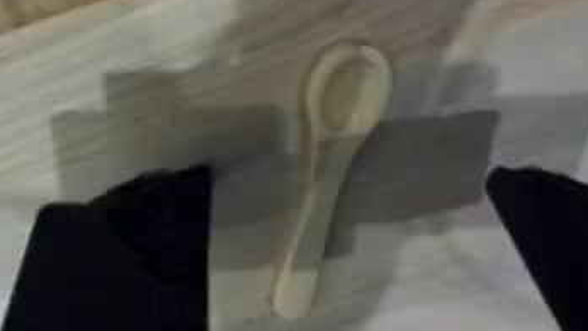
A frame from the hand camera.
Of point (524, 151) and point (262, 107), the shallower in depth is point (262, 107).
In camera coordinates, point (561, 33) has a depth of twenty-one centimetres.
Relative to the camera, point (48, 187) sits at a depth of nineteen centimetres.
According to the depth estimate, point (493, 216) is twenty-four centimetres from the camera.
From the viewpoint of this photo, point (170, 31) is eighteen centimetres away.
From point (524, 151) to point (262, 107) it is ten centimetres.
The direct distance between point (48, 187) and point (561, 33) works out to seventeen centimetres.
